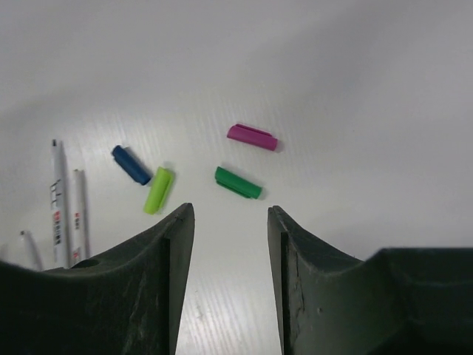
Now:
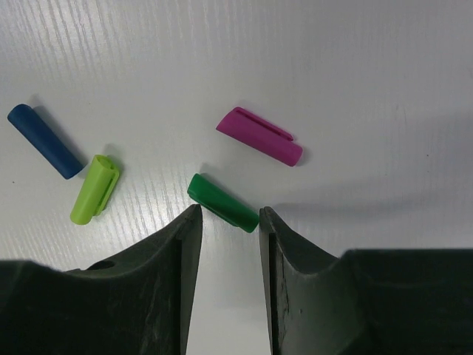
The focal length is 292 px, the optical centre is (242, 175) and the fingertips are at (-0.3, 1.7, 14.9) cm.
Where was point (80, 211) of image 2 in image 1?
[149, 205]
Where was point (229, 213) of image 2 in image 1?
[241, 188]
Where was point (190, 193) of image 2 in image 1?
[216, 179]
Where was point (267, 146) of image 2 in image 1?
[256, 140]
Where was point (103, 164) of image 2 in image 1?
[164, 171]
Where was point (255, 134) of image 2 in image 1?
[249, 135]
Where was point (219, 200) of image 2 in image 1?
[233, 180]
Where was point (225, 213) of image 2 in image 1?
[239, 188]
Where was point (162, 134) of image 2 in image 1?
[196, 148]
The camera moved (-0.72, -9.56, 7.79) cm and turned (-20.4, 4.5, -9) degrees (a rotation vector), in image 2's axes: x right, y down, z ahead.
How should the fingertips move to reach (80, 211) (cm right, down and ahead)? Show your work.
Same point in image 1: (149, 205)
Lens distortion: small
Without the rotation = (149, 205) rotated by (20.4, -4.5, 9) degrees = (124, 81)
Disparity in y = 81 - 211 = -130 px
Pixels from centre = 81 - 175 = -94 px
Depth = (focal length * move down - pixels from centre * move ahead) / disparity = (292 * (-9.56) - (-94) * 7.79) / (-130) = (-2791.52 - (-732.26)) / (-130) = -2059.26 / (-130) = 15.8 cm
Right of the camera = (x - centre x) * depth / focal length = (80 - 242) * 15.8 / 292 = -8.8 cm
Down from the camera = (y - centre y) * depth / focal length = (211 - 175) * 15.8 / 292 = 1.9 cm
Offset = (right, down, depth) - fingertips = (-8.8, 1.9, 15.8) - (-0.3, 1.7, 14.9) = (-8.5, 0.2, 0.9) cm
Between the fingers? no
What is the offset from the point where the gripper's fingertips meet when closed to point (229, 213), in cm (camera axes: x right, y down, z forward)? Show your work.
Same point in image 1: (241, 188)
Lens distortion: small
Without the rotation = (241, 188) rotated by (20.4, -4.5, 9) degrees = (224, 79)
Disparity in y = 79 - 213 = -134 px
Pixels from centre = 79 - 175 = -96 px
Depth = (focal length * move down - pixels from centre * move ahead) / disparity = (292 * (-9.56) - (-96) * 7.79) / (-134) = (-2791.52 - (-747.84)) / (-134) = -2043.68 / (-134) = 15.3 cm
Right of the camera = (x - centre x) * depth / focal length = (229 - 242) * 15.3 / 292 = -0.7 cm
Down from the camera = (y - centre y) * depth / focal length = (213 - 175) * 15.3 / 292 = 2.0 cm
Offset = (right, down, depth) - fingertips = (-0.7, 2.0, 15.3) - (-0.3, 1.7, 14.9) = (-0.4, 0.3, 0.4) cm
Between the fingers? yes
